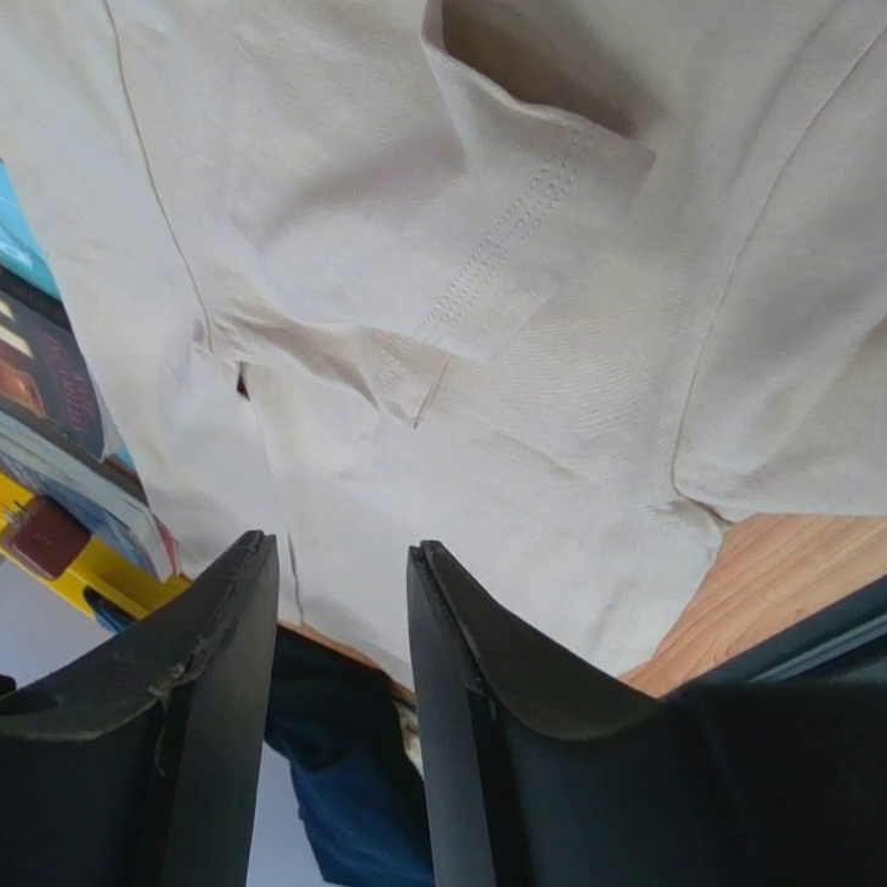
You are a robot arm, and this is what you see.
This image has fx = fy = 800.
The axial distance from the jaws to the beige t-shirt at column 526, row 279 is 3.0 inches.
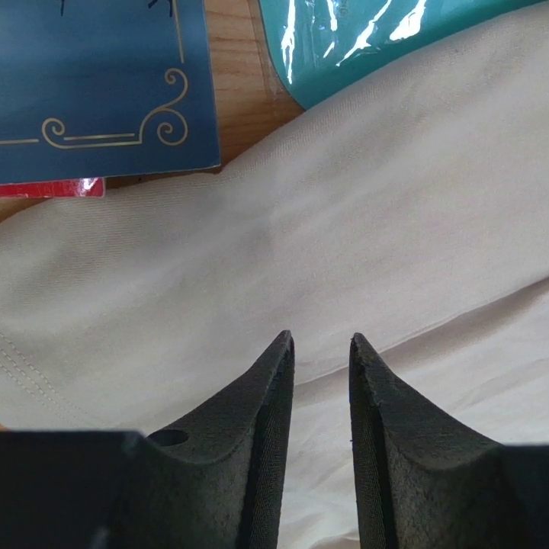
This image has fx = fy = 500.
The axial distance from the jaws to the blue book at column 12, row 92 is 0.7 inches.
